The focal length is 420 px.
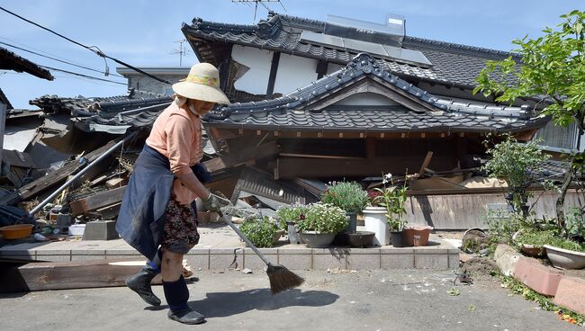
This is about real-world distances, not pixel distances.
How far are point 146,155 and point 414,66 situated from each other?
10.9m

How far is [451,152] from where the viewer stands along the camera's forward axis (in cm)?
852

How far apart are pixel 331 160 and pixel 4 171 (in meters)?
10.1

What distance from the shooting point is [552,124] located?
13391mm

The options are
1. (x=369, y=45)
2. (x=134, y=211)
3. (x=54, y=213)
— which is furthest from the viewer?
(x=369, y=45)

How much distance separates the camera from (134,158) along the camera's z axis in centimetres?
907

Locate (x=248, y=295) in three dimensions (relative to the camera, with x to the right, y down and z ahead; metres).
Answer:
(-0.43, 1.29, 4.18)

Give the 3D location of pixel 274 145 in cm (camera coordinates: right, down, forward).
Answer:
(-33, -38, 802)

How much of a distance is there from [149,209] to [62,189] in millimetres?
5310

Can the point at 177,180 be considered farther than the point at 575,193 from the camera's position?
No

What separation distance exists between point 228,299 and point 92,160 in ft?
20.7

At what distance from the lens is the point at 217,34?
38.9 feet

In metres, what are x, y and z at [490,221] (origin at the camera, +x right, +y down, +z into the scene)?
(2.92, 0.83, 6.21)

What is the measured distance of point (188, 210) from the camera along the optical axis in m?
3.64

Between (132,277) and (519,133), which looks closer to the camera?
(132,277)

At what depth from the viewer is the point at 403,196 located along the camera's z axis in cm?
554

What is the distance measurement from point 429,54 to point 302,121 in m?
10.3

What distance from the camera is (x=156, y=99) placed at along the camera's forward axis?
1163 cm

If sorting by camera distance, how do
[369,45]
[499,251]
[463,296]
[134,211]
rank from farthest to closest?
1. [369,45]
2. [499,251]
3. [463,296]
4. [134,211]

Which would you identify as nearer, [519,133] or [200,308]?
[200,308]

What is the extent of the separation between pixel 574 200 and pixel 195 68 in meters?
7.22

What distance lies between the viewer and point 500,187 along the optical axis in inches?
298

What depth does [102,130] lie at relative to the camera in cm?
865
